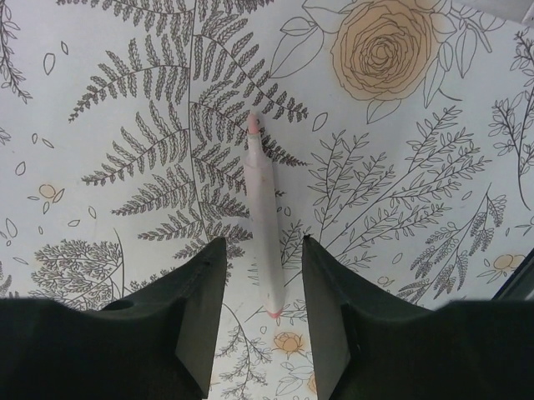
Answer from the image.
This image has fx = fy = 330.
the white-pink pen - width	0.013 m
